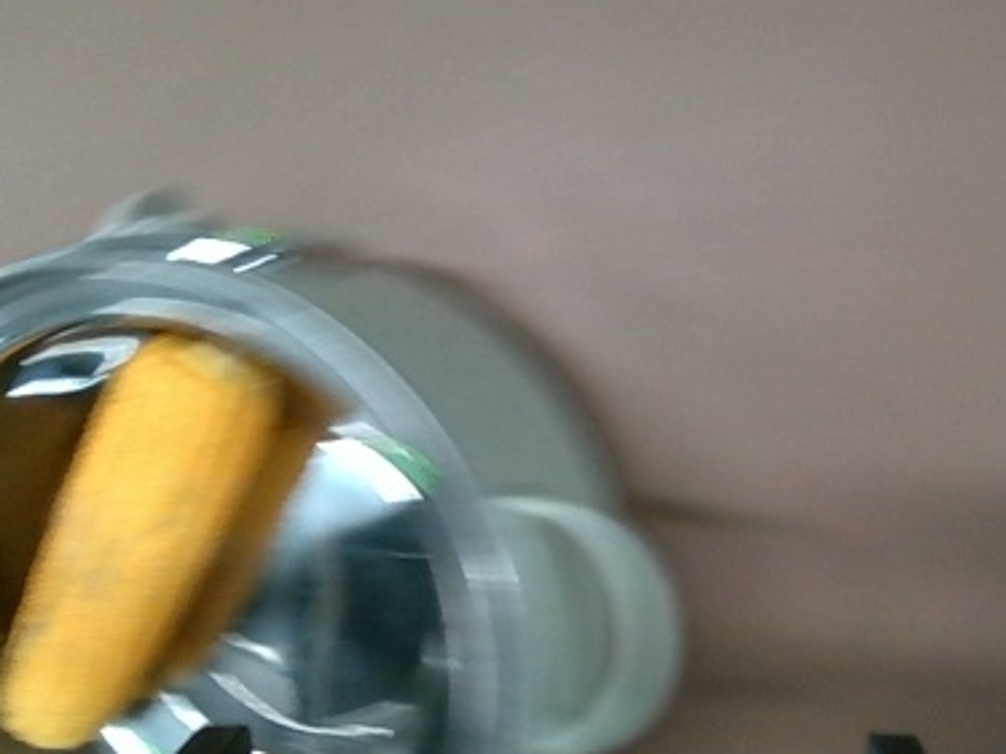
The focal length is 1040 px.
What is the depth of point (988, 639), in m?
0.37
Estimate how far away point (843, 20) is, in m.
0.37
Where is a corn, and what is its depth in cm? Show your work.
Location: (181, 427)
Edge pixels: (52, 511), (200, 581)
Apparent size = √((200 - 52)² + (581 - 511)²) = 164 px
Physical size ≈ 4.9 cm
Depth = focal length × physical size / apparent size = 1040 × 4.9 / 164 = 31.1 cm
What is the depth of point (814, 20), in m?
0.37
